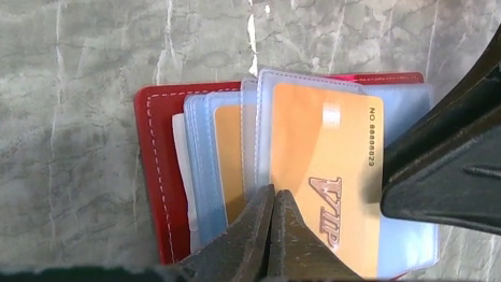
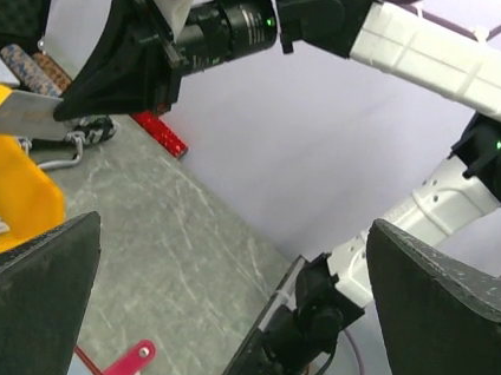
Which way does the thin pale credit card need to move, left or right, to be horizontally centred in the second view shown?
right

